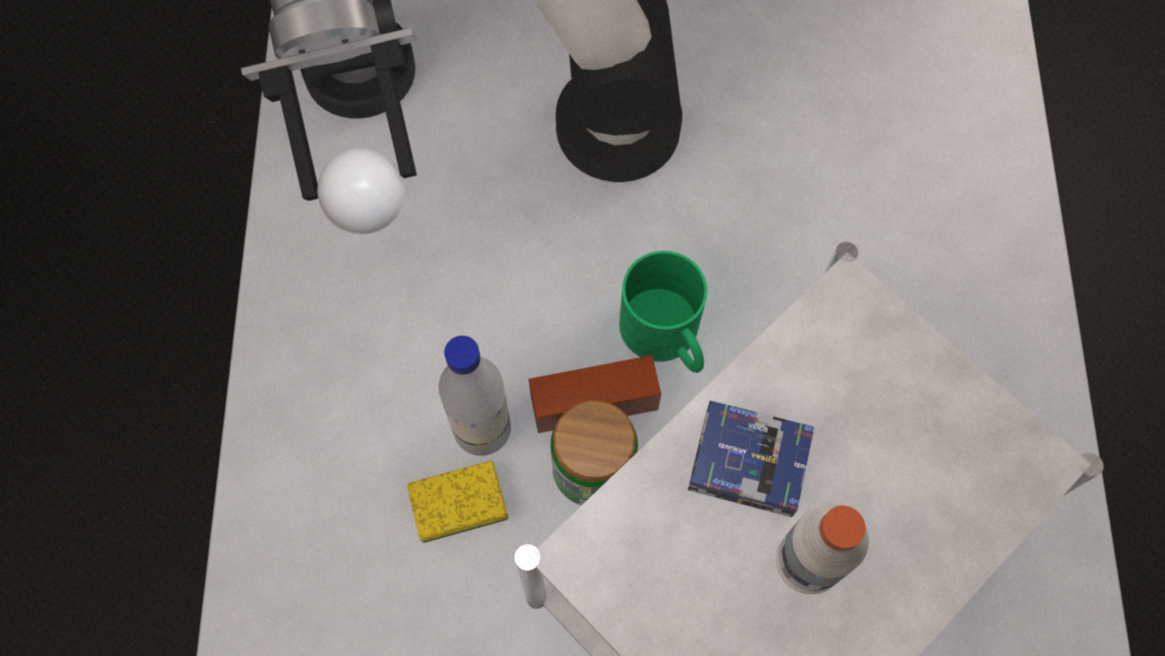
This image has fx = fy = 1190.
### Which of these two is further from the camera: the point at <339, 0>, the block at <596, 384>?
The block at <596, 384>

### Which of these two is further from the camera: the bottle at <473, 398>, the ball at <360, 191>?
The bottle

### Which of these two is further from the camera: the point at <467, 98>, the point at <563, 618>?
The point at <467, 98>

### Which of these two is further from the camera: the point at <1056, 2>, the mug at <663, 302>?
The point at <1056, 2>

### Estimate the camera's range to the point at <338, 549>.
~118.9 cm

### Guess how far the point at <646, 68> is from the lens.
~117.0 cm

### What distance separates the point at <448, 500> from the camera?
~118.2 cm

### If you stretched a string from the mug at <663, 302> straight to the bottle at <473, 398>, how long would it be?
~29.2 cm

